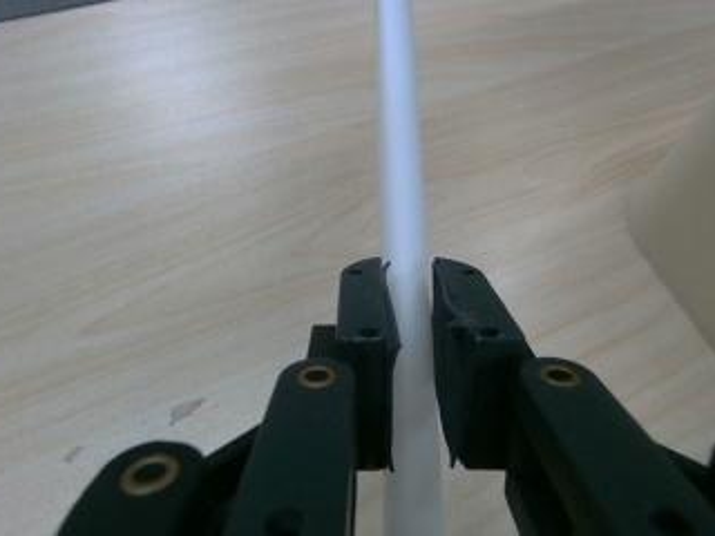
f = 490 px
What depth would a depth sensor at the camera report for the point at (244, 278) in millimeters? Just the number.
169

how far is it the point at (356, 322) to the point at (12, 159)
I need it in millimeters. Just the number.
176

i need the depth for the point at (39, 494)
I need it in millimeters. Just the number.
134

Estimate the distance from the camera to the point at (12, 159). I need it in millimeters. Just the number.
188

